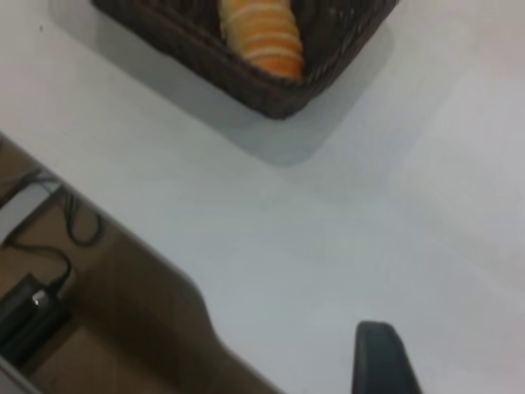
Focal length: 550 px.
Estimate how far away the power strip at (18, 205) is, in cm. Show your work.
True size ~ 7.1 cm
Opposite edges: (12, 198), (30, 219)
Apparent size = sqrt((30 - 12)**2 + (219 - 198)**2) = 28 px
Depth = focal length * true size / apparent size = 550 * 7.1 / 28 = 139.5 cm
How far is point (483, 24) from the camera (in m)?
0.554
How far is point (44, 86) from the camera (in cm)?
50.1
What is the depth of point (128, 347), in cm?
126.3
